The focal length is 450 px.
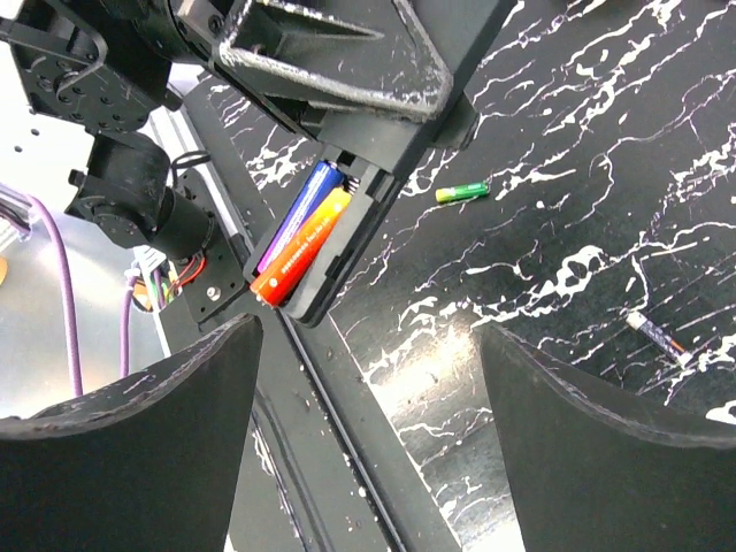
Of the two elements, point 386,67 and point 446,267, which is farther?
point 446,267

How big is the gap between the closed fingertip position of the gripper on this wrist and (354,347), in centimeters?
23.4

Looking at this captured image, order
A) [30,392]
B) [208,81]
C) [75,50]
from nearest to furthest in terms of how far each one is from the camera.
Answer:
1. [75,50]
2. [30,392]
3. [208,81]

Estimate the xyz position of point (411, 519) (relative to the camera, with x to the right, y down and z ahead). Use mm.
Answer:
(28, 170, 319)

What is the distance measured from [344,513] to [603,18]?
470 millimetres

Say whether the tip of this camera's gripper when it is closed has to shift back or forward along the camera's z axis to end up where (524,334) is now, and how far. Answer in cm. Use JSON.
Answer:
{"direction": "forward", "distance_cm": 17.9}

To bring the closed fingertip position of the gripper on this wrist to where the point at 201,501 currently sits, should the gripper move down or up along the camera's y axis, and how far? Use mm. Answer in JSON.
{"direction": "down", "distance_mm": 30}

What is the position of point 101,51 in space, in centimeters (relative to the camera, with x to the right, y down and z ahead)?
(-13.9, -11.8, 22.8)

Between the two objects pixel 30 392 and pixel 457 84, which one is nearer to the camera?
pixel 457 84

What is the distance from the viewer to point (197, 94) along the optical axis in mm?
609

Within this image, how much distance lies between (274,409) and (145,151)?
0.251 m

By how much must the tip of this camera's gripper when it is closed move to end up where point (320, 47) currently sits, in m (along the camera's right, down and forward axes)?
(-0.016, -0.098, 0.002)

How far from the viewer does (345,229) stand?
0.140 meters

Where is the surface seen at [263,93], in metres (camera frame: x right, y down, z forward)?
(-0.040, -0.070, 0.167)

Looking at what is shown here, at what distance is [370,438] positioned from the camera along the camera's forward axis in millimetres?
351

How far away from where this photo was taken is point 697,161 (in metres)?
0.322

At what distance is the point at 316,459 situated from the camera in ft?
1.171

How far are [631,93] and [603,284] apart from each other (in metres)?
0.166

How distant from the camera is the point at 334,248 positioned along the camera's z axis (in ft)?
0.461

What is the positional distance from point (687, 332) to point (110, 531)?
0.328 meters

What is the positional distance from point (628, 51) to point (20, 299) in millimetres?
764

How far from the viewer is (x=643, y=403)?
0.083 m

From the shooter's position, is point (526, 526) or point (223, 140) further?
point (223, 140)

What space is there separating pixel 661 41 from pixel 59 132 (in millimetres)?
486

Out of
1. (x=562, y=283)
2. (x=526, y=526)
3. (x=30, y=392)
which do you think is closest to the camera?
(x=526, y=526)

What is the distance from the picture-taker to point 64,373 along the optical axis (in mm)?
514

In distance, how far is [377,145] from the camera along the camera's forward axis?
0.457 ft
